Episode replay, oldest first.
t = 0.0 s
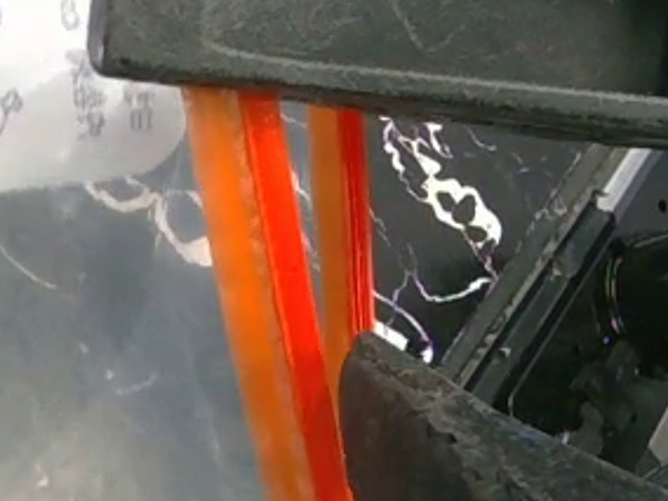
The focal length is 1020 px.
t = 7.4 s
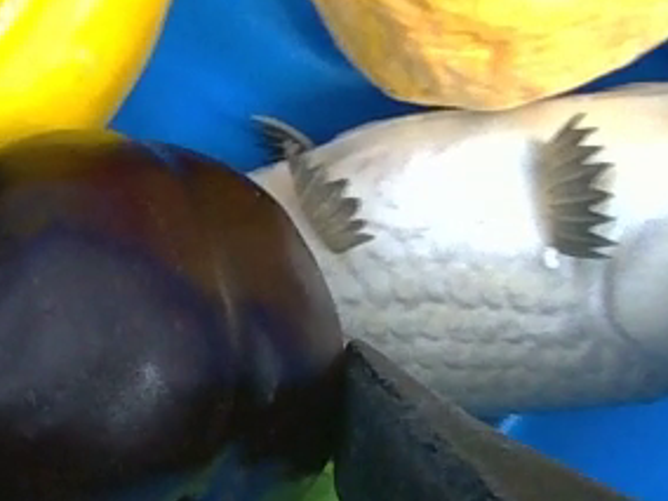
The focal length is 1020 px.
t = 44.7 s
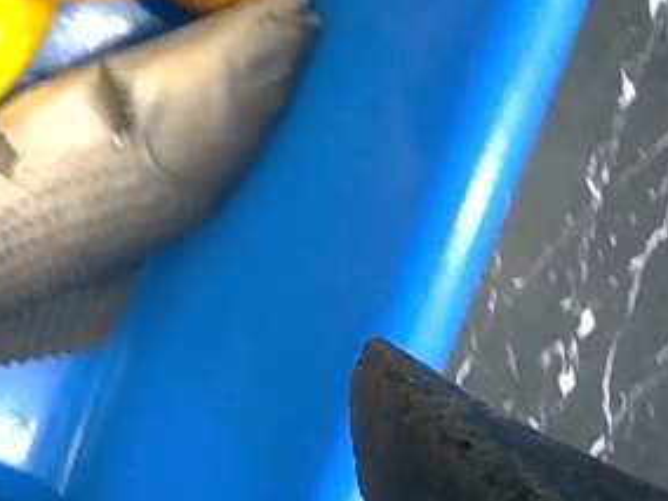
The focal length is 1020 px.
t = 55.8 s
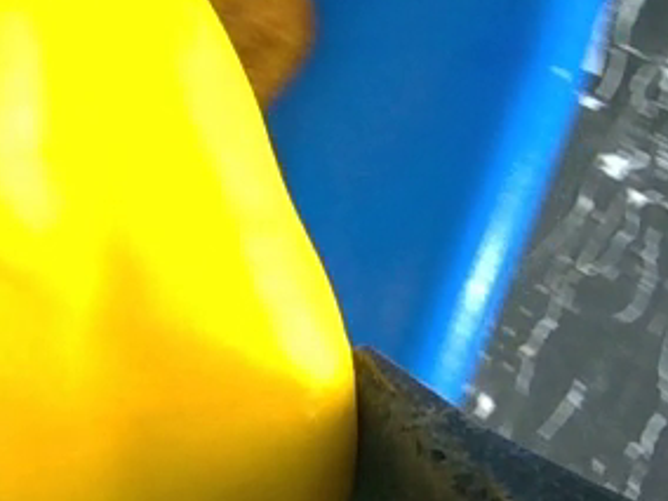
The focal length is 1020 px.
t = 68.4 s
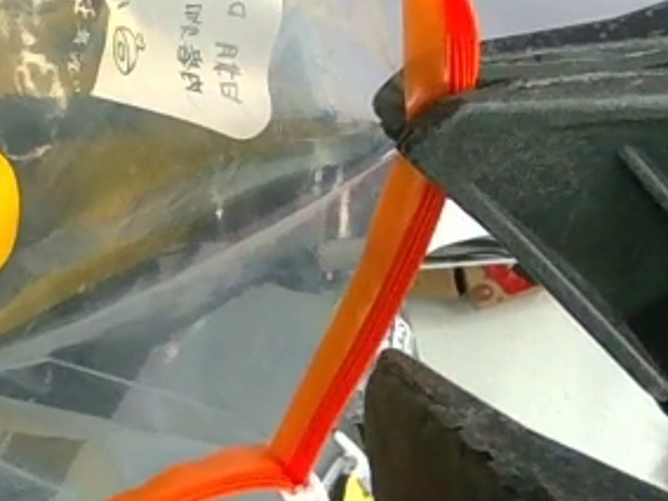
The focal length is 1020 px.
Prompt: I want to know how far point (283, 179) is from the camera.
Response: 7.2 inches

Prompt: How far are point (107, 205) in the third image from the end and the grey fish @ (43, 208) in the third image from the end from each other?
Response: 0.7 inches

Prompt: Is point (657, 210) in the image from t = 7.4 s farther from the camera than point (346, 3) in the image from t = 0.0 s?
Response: yes

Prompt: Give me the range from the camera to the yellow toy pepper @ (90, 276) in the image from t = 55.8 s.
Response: 4.4 inches

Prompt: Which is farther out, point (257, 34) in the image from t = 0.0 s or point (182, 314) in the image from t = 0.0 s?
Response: point (182, 314) in the image from t = 0.0 s

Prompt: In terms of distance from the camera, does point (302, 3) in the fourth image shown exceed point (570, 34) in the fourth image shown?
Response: yes

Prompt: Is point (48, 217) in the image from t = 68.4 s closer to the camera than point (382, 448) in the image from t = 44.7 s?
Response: no

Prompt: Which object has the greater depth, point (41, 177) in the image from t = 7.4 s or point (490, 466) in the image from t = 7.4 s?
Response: point (41, 177) in the image from t = 7.4 s

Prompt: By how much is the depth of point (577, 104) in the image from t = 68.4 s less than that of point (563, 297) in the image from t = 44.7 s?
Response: 8.6 inches

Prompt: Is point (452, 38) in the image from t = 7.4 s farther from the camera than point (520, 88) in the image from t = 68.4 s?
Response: no

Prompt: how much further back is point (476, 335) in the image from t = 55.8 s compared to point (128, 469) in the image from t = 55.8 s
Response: 5.2 inches

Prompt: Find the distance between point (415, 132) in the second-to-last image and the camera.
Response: 10.3 inches

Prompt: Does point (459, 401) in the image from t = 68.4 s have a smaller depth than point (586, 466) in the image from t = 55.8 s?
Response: yes

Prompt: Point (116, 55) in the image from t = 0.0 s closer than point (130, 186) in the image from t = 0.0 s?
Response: yes

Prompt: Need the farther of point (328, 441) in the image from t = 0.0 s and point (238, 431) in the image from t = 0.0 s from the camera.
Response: point (238, 431) in the image from t = 0.0 s

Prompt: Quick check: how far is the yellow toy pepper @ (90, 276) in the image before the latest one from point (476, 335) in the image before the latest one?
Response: 5.8 inches

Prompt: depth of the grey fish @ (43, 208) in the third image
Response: 10.4 inches

